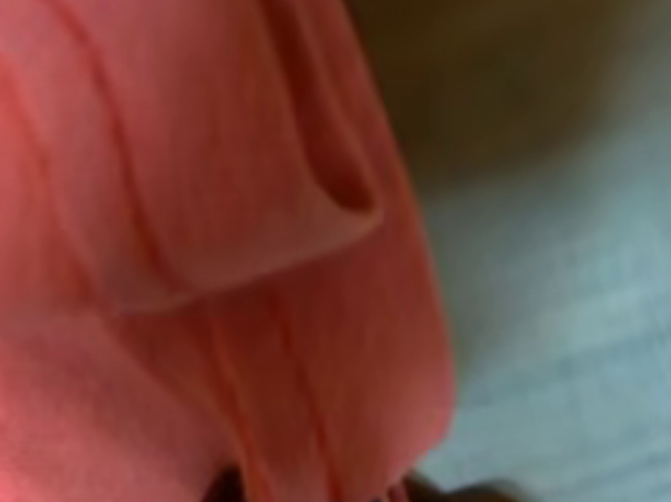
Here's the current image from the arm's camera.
In the real scene, pixel (200, 122) and pixel (125, 431) are separated by 3.4cm, point to point.
In the real scene, pixel (180, 346) and pixel (412, 78) are separated by 3.3cm, point to point.
In the real scene, pixel (636, 401) and pixel (23, 442) are separated by 6.2cm, point to point.
The estimated depth of pixel (412, 78) from the camera is 7.3cm.
The camera is separated from pixel (418, 412) by 9.1cm.
From the lens, pixel (125, 431) is about 8.8cm away.
In this photo, of pixel (200, 122) and pixel (636, 401), the one closer to the camera is pixel (200, 122).
